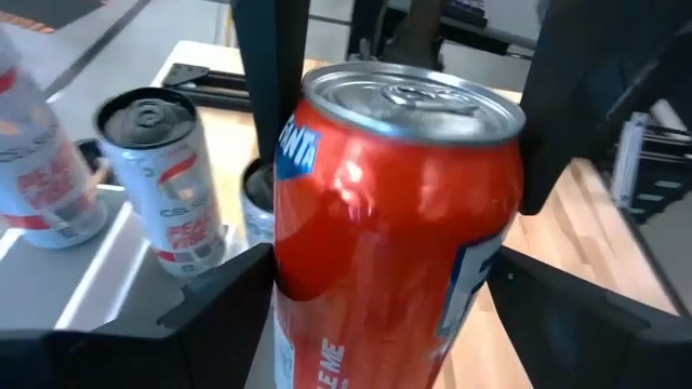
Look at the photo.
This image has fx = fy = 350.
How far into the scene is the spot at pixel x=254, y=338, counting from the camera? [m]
Its depth is about 0.089 metres.
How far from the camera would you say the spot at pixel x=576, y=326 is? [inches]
2.7 inches from the camera.
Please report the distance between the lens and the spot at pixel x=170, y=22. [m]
Its depth is about 2.229 metres.
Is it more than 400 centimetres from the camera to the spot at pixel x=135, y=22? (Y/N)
N.
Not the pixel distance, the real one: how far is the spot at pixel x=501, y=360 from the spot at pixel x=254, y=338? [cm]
The distance is about 37.1 centimetres.
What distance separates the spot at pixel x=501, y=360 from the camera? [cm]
Estimated at 37.6 centimetres.
